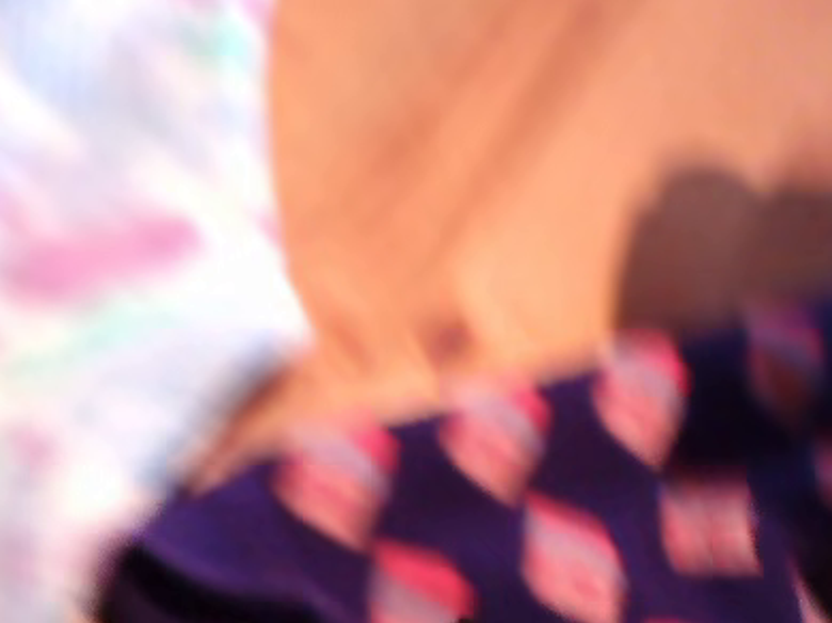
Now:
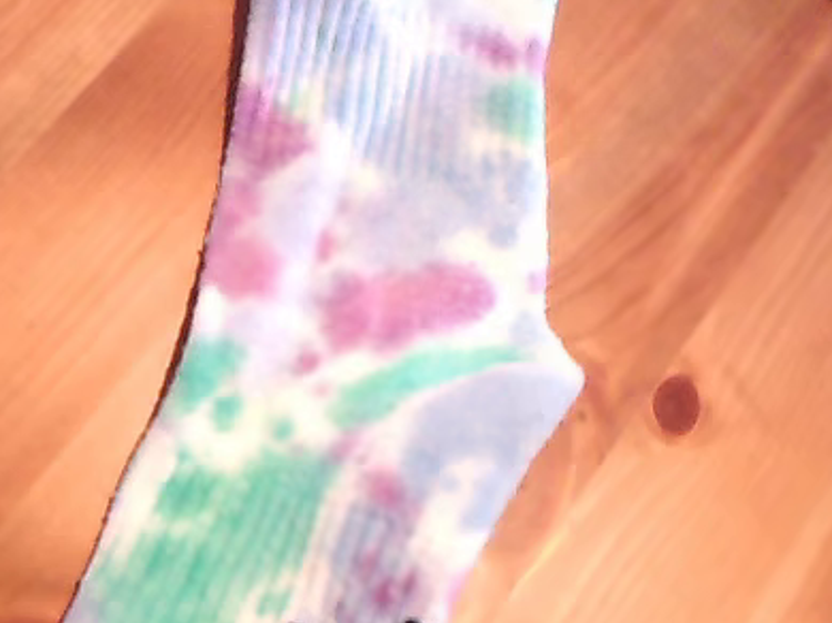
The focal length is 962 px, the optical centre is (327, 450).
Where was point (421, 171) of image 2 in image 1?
[118, 121]
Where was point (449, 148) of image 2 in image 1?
[149, 94]
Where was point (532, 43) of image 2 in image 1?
out of view
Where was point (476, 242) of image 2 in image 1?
[186, 187]
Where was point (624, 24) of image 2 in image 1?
out of view
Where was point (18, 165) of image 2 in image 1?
out of view
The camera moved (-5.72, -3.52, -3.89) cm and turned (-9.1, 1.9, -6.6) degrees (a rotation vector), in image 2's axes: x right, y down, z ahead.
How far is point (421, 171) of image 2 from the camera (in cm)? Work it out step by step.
Match in image 1: (118, 121)
Lens distortion: small
With the camera's turn undone = (118, 121) rotated by (9.1, -1.9, 6.6) degrees = (119, -91)
Parallax in x = 119 - 421 = -302 px
Pixels from centre = 119 - 327 = -208 px
Depth = (focal length × move right - pixels from centre × move ahead) / parallax = (962 × (-5.72) - (-208) × (-3.89)) / (-302) = (-5502.64 - 809.12) / (-302) = -6311.76 / (-302) = 20.9 cm
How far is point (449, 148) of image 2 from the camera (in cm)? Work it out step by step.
Match in image 1: (149, 94)
Lens distortion: small
With the camera's turn undone = (149, 94) rotated by (9.1, -1.9, 6.6) degrees = (156, -117)
Parallax in x = 156 - 449 = -293 px
Pixels from centre = 156 - 327 = -171 px
Depth = (focal length × move right - pixels from centre × move ahead) / parallax = (962 × (-5.72) - (-171) × (-3.89)) / (-293) = (-5502.64 - 665.19) / (-293) = -6167.83 / (-293) = 21.1 cm
